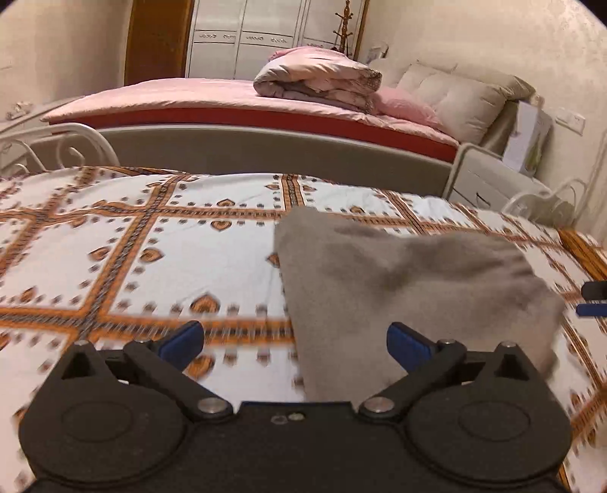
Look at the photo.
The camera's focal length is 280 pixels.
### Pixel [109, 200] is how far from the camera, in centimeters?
approximately 34.4 cm

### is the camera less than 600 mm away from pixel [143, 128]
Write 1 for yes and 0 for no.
0

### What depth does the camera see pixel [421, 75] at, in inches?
approximately 57.0 in

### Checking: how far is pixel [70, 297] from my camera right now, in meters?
approximately 0.199 m

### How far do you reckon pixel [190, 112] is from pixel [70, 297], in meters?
approximately 0.902 m

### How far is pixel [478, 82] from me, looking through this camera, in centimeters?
approximately 102.6 cm

